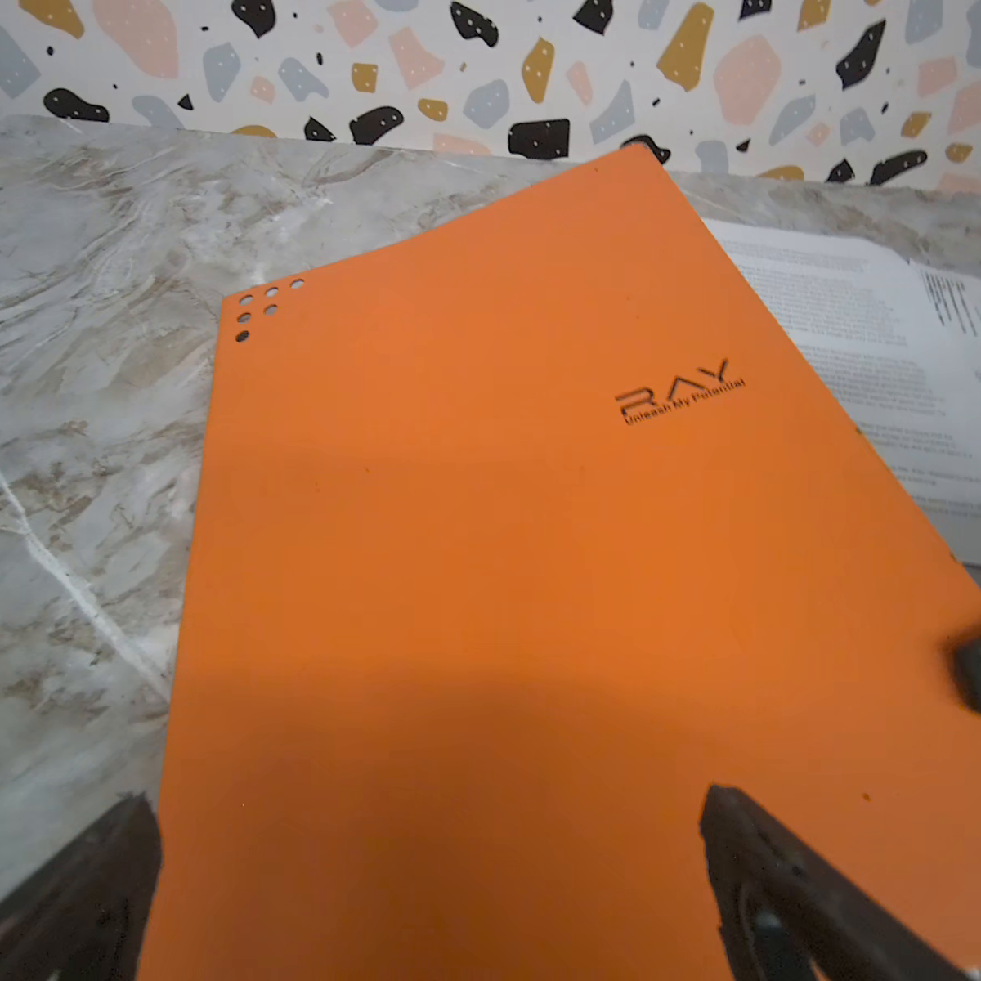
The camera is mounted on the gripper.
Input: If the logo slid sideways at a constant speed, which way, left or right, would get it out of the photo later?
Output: Left.
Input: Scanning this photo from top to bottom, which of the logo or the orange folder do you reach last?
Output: The orange folder.
